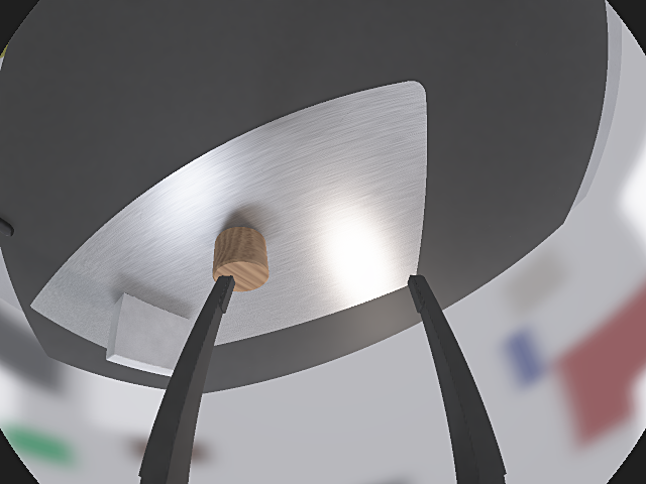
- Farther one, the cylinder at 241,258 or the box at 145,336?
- the box
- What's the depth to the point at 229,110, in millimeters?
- approximately 101 millimeters
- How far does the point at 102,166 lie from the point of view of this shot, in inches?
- approximately 3.7 inches
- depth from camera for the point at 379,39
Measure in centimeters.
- approximately 8.6 centimeters
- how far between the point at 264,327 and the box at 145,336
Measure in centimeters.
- approximately 16.9 centimeters
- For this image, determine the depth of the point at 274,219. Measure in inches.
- approximately 6.6 inches
